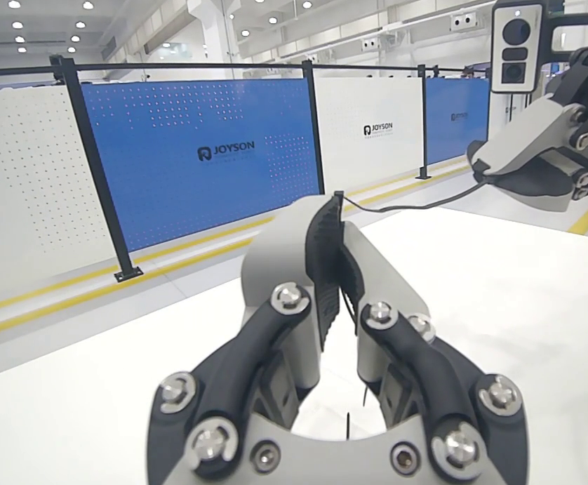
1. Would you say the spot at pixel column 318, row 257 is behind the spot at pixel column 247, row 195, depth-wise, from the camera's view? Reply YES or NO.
NO
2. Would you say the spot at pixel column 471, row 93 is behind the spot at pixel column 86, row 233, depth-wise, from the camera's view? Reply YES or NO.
YES
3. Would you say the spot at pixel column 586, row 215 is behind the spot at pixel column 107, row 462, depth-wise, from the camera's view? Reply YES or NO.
YES
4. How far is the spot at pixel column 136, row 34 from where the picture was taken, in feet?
~19.3 feet
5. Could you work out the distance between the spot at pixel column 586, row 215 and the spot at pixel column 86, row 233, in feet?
~9.4 feet
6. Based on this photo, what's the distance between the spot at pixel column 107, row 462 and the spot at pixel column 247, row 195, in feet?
~7.0 feet
